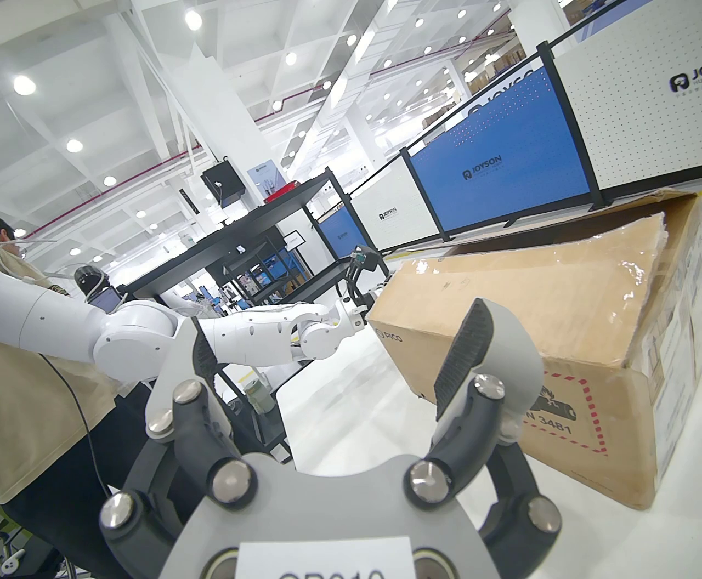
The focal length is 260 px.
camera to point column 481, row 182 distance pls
Roughly 247.0 cm
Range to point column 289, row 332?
Roughly 49.4 cm
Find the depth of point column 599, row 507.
Roughly 20.4 cm
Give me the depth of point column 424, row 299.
Roughly 33.0 cm
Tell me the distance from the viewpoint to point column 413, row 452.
Roughly 35.8 cm
